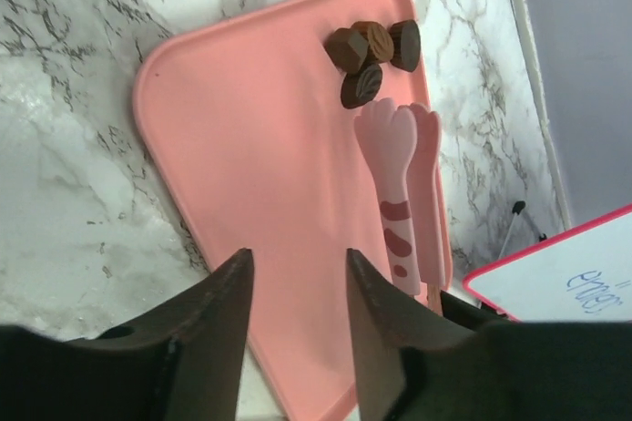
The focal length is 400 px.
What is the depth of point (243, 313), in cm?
12.2
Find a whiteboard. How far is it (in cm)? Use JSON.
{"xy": [613, 271], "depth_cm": 43.7}
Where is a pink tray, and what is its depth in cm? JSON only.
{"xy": [242, 116], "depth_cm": 22.4}
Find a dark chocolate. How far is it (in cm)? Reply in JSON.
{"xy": [361, 86], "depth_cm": 25.9}
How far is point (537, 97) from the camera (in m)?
0.518
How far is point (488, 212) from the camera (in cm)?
47.5
